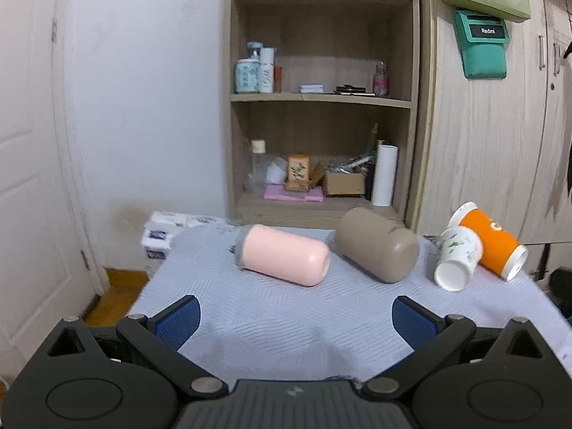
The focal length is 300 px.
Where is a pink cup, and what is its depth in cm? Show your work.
Location: (284, 254)
Opposite edges: (235, 241), (328, 268)
Size in pixels = √((328 − 235)² + (268 − 241)²) = 97 px
True size ≈ 12.4 cm
Depth = focal length × true size / size in pixels = 300 × 12.4 / 97 = 38.4 cm
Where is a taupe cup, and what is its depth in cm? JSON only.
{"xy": [375, 244], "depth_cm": 37.7}
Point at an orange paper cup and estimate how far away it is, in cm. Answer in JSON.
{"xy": [490, 240], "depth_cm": 39.7}
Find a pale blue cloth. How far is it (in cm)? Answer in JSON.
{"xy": [273, 314], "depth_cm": 33.5}
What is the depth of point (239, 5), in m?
0.661
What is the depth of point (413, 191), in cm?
75.5
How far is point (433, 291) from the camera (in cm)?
37.4
